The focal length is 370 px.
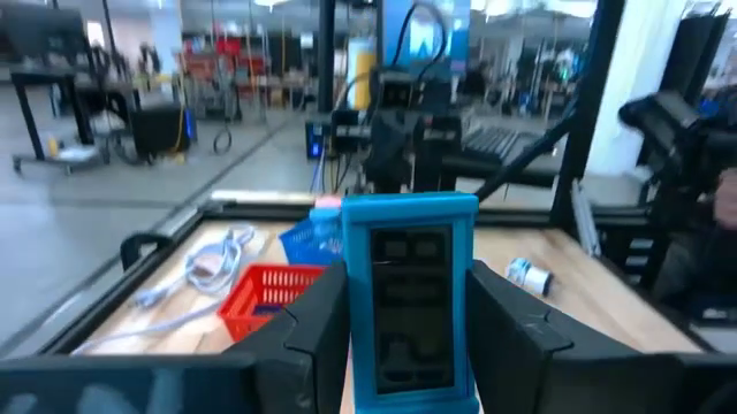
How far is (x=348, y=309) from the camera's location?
90mm

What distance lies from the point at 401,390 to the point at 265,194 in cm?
80.5

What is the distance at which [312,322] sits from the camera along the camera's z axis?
69 mm

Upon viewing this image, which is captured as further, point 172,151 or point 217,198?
point 172,151

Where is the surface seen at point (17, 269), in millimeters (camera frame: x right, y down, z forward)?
(-1921, 322, 2003)

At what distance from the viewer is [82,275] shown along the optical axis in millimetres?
1974

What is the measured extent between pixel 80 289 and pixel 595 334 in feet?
7.815

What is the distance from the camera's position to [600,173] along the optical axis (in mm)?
3980

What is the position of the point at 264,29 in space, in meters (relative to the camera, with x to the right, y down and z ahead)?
(-1.359, -2.291, 4.680)

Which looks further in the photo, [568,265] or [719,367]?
[568,265]

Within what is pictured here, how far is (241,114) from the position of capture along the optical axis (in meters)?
4.981

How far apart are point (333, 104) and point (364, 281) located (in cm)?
111.1

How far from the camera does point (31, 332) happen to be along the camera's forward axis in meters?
1.566

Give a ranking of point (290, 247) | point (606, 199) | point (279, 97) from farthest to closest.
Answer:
point (279, 97), point (606, 199), point (290, 247)

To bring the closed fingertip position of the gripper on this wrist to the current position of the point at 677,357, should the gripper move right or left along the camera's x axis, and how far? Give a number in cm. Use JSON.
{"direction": "right", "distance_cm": 2.1}

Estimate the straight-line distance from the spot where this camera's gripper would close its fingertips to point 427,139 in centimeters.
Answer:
45.7

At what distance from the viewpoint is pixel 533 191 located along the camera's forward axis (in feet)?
3.265

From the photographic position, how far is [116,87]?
373.9 centimetres

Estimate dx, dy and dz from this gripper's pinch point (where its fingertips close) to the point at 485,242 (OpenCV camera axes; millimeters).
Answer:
(202, 40, 586)

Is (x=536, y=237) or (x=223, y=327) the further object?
(x=536, y=237)

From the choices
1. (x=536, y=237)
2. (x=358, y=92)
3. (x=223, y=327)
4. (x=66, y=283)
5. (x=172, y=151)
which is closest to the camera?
(x=223, y=327)

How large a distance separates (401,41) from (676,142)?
2.214ft

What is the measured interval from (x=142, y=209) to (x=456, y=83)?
2.521 metres

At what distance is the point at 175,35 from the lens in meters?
4.439

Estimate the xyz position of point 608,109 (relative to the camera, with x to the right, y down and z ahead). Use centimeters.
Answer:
(241.8, -103.0, 377.4)

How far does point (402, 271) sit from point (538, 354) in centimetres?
3.9

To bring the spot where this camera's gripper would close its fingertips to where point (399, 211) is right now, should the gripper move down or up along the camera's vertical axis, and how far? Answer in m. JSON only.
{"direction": "up", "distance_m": 0.019}
